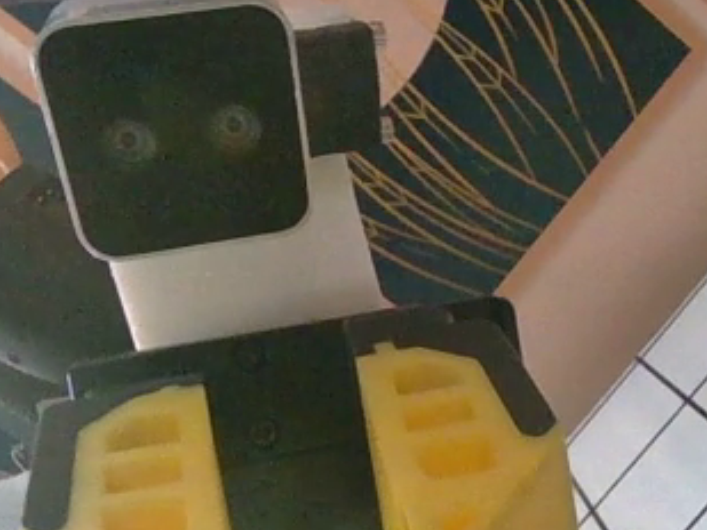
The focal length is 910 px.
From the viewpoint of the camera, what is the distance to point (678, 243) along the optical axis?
742 millimetres

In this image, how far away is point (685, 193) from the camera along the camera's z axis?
2.416ft

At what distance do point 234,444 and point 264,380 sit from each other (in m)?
0.013

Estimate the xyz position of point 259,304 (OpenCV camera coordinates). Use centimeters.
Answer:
(-1.8, 0.8, 17.8)

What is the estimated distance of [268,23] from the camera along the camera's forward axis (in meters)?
0.159

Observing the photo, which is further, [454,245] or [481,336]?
[454,245]

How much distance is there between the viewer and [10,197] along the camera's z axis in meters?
0.240

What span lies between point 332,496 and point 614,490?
0.485 metres

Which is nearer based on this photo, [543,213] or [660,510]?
[660,510]

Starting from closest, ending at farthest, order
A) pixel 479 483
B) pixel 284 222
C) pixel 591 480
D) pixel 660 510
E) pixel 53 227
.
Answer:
pixel 479 483, pixel 284 222, pixel 53 227, pixel 660 510, pixel 591 480

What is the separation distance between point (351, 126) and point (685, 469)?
0.456 m

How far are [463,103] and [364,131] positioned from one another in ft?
1.871

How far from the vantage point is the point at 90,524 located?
11.8cm

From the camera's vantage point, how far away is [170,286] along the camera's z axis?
174mm

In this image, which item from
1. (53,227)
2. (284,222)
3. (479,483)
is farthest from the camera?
(53,227)

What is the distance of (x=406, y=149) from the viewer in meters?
0.731

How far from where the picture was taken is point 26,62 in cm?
71.3

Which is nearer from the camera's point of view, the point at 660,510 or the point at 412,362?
the point at 412,362

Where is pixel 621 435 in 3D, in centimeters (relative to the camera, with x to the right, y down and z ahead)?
(19.6, 12.4, 64.2)

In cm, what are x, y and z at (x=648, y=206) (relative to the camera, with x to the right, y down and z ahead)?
(24.3, -4.8, 73.8)

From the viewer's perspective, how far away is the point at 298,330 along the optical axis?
17.1cm

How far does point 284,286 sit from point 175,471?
0.056 metres
